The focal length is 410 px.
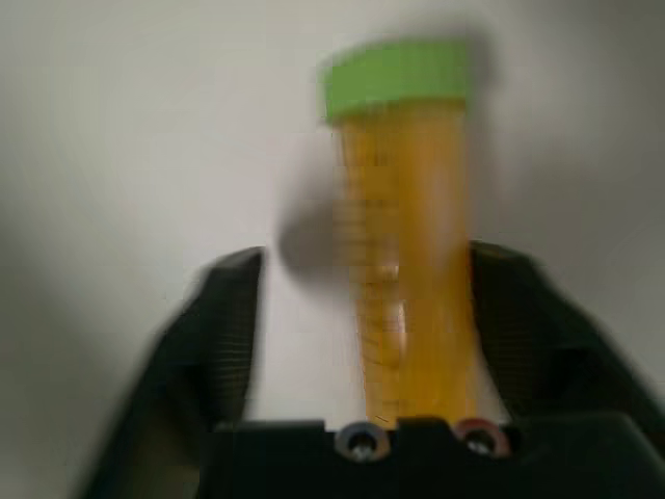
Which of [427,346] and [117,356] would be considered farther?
[117,356]

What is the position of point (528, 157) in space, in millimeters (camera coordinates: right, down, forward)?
(51, -23, 104)

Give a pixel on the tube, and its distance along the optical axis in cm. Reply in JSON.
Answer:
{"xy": [404, 260], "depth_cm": 9.0}

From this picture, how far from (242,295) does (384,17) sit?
7.8 centimetres

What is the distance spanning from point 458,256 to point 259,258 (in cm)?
4.9

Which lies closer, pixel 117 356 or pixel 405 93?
pixel 405 93

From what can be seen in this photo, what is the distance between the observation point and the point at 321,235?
11.5 centimetres

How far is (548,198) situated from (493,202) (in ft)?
0.045

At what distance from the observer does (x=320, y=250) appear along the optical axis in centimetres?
11.5

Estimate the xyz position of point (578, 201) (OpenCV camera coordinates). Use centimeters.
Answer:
(6.4, -1.2, 10.4)

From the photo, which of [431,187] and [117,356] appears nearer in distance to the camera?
[431,187]

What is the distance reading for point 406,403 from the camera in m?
0.097

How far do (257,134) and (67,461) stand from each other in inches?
4.93

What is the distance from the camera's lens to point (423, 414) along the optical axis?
0.316 feet

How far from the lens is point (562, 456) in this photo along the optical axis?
5.2 centimetres

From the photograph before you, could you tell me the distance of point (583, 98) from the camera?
0.101m

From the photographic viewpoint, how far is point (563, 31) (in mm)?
100

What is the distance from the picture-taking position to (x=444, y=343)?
9.3cm
